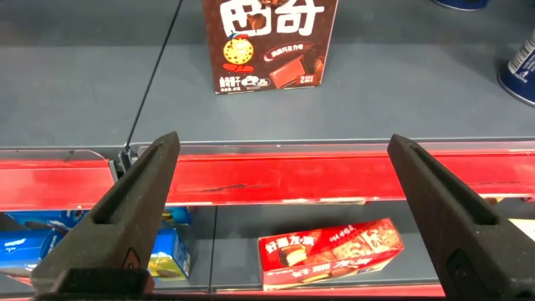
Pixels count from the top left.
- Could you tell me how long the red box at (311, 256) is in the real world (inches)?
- About 9.7 inches
